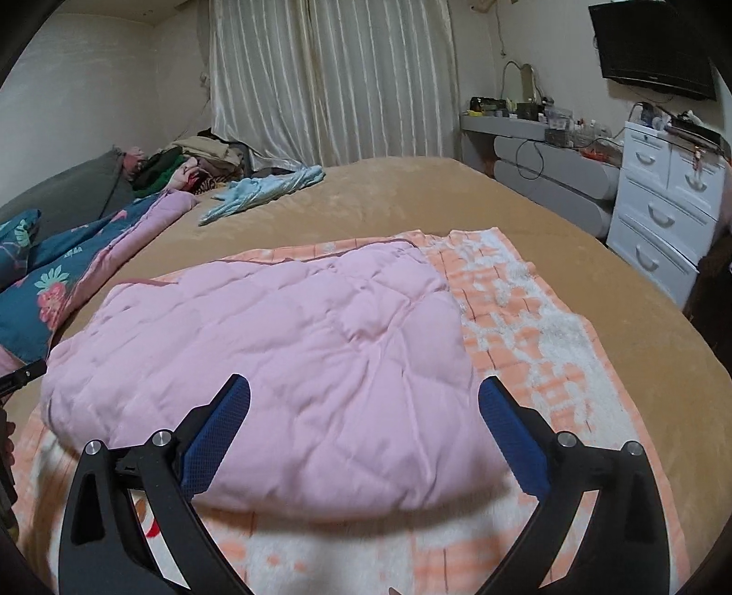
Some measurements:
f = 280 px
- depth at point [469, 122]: 2.1 metres
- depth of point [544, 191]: 1.3 metres
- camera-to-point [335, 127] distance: 2.2 metres
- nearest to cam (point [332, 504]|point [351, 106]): point [332, 504]
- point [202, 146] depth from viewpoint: 1.7 metres
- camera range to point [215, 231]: 0.8 metres
